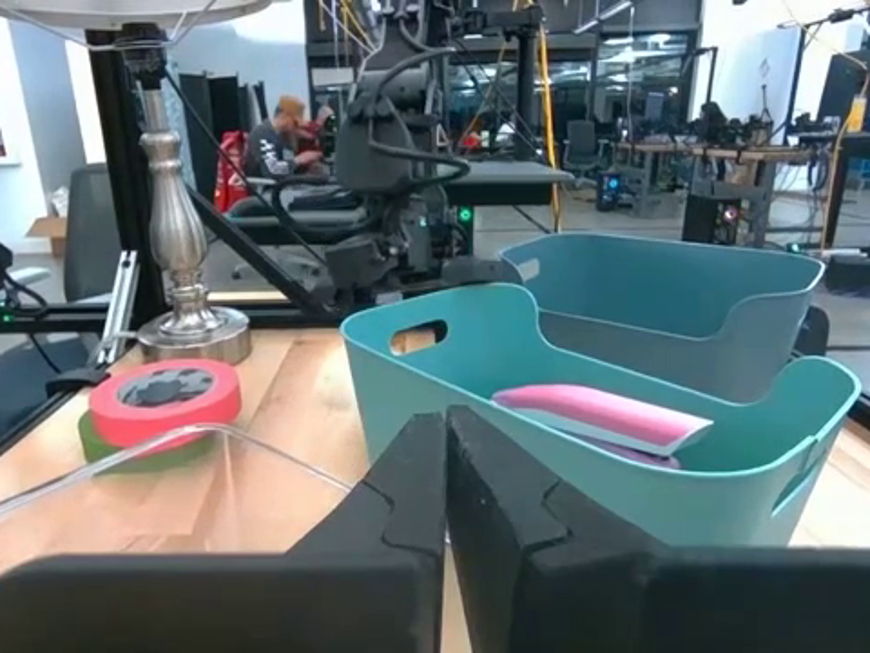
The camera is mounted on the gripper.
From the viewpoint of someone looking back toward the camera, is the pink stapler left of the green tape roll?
yes
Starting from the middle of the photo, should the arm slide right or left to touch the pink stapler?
right
